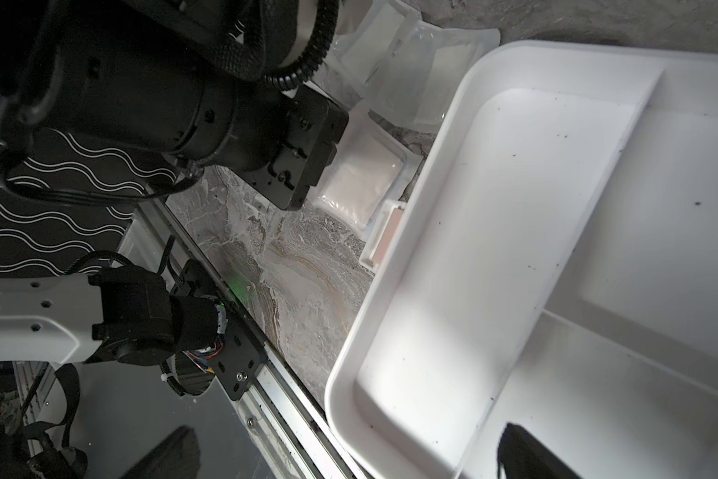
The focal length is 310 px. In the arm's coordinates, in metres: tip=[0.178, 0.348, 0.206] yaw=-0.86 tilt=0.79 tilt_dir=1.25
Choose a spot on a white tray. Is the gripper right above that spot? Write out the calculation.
White tray: pixel (634, 345)
Going straight down, the gripper lands at: (431, 394)
Error right in the image ~ 0.092 m
Error up in the image ~ 0.027 m
Image right, in the arm's axes = (cos(yaw), sin(yaw)) = (cos(-0.86), sin(-0.86)) = (0.652, -0.758)
Image up, in the arm's axes = (-sin(yaw), cos(yaw)) = (0.758, 0.652)
Move = error right * image right + error up * image up = 0.092 * (0.652, -0.758) + 0.027 * (0.758, 0.652) = (0.080, -0.052) m
New position = tip + move = (0.178, 0.348) + (0.080, -0.052) = (0.258, 0.296) m
Length of the move = sqrt(0.080**2 + (-0.052)**2) = 0.095 m
Lined up (within 0.02 m)? 0.095 >= 0.02, so no
